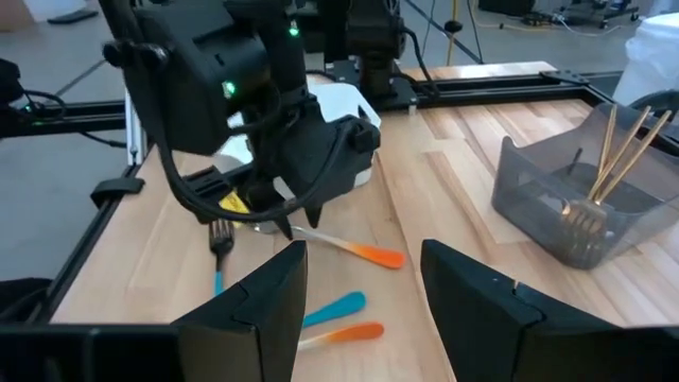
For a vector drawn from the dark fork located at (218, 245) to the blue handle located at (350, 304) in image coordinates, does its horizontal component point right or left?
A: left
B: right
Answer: B
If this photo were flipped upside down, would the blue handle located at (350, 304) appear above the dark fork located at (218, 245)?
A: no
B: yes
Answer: B
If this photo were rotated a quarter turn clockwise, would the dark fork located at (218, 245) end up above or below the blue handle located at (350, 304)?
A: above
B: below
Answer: A
